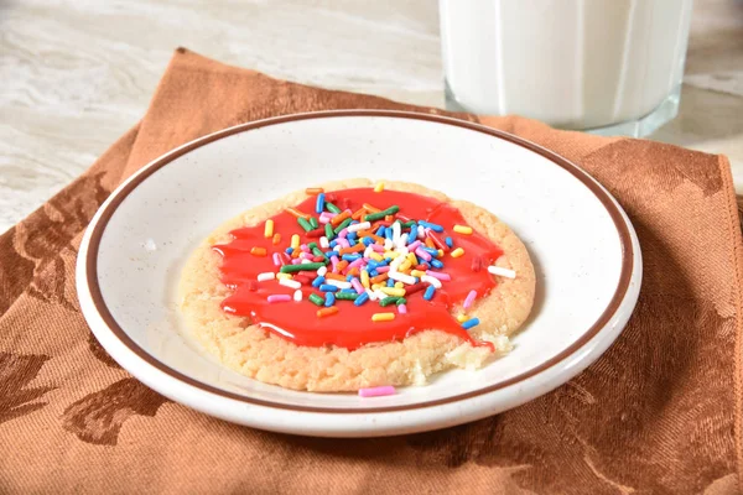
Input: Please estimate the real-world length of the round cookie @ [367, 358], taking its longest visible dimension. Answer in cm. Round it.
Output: about 9 centimeters
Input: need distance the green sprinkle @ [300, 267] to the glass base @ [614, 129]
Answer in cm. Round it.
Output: about 14 centimeters
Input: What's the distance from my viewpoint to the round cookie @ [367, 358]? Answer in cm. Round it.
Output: about 36 centimeters
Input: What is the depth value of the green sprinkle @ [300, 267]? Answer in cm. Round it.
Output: about 40 centimeters
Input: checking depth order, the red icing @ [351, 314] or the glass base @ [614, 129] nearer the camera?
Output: the red icing
